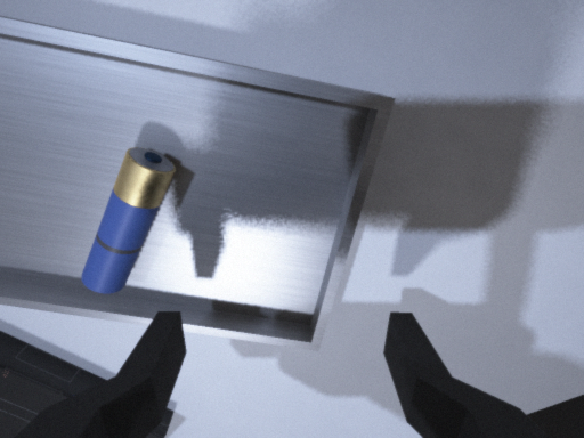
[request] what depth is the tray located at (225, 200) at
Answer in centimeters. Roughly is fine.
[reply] 11 centimeters.
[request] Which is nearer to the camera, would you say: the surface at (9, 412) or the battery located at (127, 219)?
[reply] The battery located at (127, 219).
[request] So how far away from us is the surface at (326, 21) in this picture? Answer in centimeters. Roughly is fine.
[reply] 9 centimeters.
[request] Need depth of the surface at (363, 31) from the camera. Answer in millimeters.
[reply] 94 millimeters.
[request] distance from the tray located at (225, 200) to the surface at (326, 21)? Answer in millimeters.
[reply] 62 millimeters.
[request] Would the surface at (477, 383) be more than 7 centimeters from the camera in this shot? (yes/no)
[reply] Yes.
